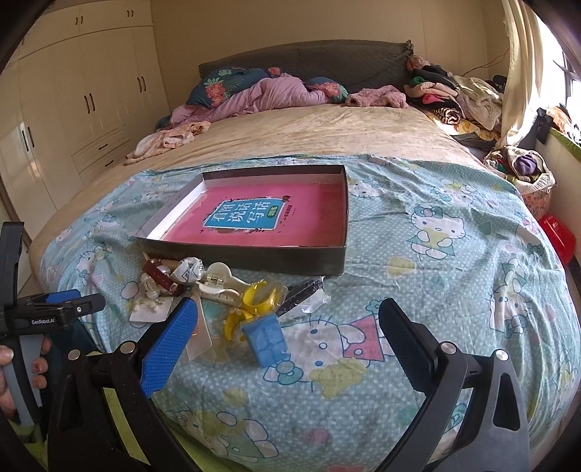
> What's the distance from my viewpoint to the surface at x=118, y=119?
roughly 163.9cm
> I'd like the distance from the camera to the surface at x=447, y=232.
roughly 25.8cm
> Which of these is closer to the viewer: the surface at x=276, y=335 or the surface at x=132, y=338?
the surface at x=276, y=335
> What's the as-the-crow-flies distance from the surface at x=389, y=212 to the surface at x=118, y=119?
roughly 272.6cm
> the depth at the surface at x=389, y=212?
roughly 30.5cm
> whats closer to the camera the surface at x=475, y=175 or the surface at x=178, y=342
the surface at x=178, y=342
